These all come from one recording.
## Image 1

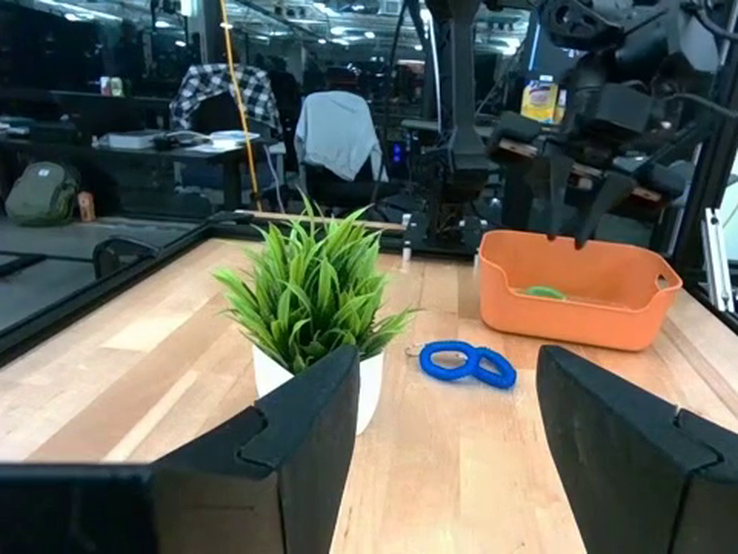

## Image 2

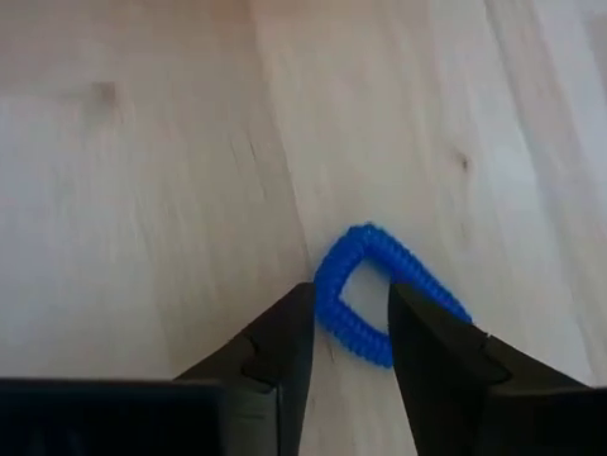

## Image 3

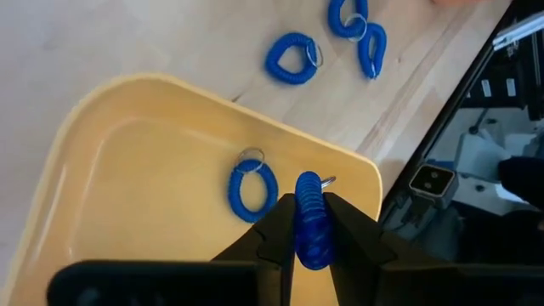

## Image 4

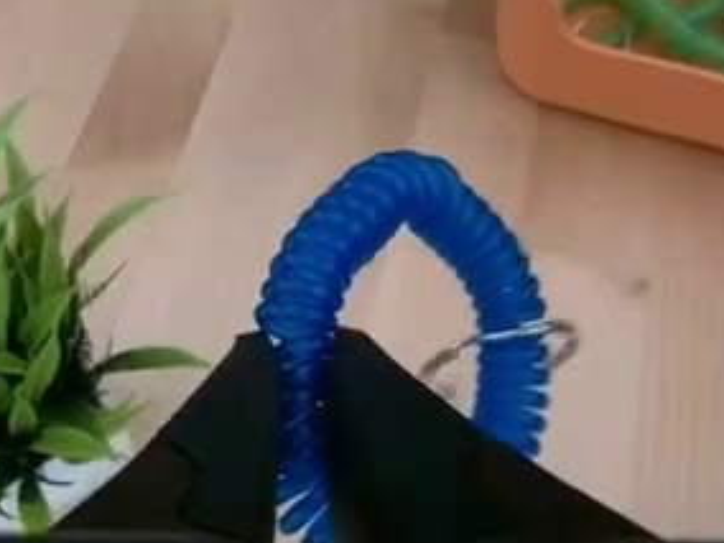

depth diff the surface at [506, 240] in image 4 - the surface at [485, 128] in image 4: -226 mm
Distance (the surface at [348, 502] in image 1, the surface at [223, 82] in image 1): 1659 mm
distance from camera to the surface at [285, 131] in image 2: 134 mm
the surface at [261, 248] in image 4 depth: 328 mm
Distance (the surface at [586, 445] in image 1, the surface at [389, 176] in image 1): 1680 mm
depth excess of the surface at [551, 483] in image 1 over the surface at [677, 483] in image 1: 265 mm
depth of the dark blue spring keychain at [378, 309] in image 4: 317 mm
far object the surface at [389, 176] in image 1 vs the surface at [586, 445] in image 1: the surface at [389, 176] in image 1
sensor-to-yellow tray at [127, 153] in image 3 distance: 182 mm
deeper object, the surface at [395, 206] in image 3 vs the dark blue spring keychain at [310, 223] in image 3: the surface at [395, 206] in image 3
